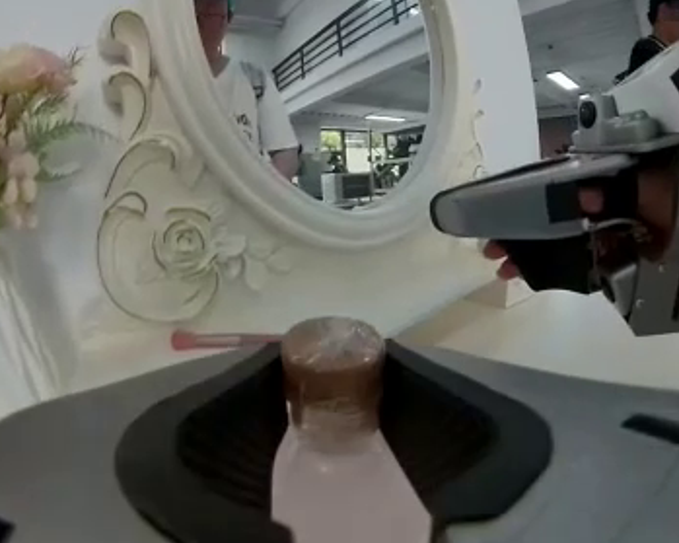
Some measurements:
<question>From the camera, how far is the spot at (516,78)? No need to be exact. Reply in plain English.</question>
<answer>That's 0.66 m.</answer>
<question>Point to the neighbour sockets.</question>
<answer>No neighbour sockets in view, so I can't say.</answer>
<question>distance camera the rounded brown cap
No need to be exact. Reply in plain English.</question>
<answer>The rounded brown cap sits about 0.09 m away.</answer>
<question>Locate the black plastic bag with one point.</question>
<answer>The camera can't see the black plastic bag from here.</answer>
